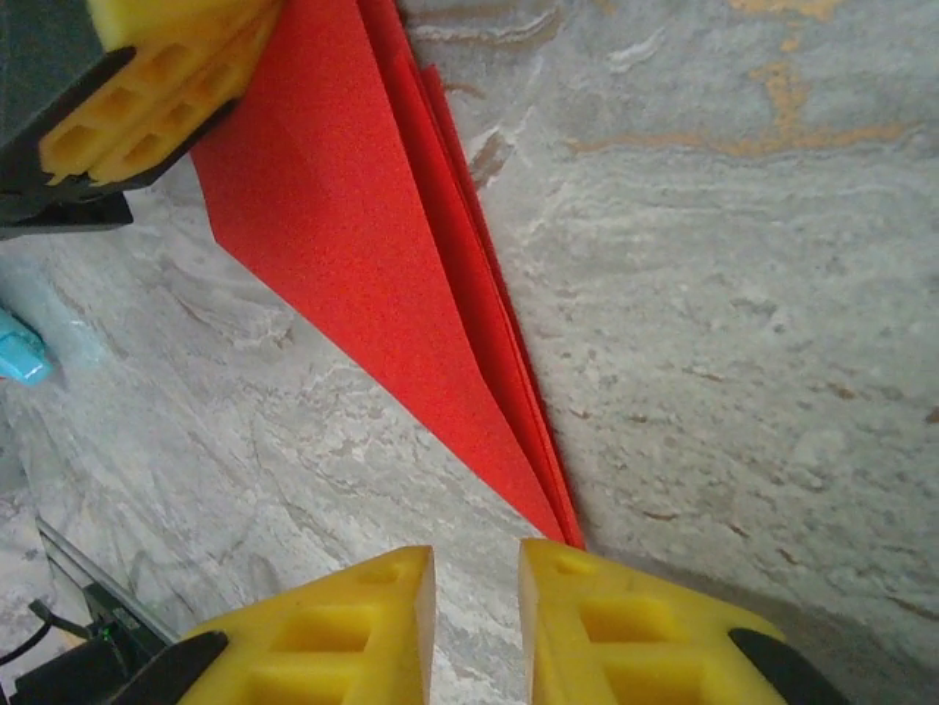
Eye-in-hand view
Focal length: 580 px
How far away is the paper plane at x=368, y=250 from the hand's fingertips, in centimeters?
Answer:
Roughly 6.8 centimetres.
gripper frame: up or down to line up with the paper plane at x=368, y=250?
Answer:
Up.
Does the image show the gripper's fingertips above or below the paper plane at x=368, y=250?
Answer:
Below.
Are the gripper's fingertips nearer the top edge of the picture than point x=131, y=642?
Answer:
Yes.
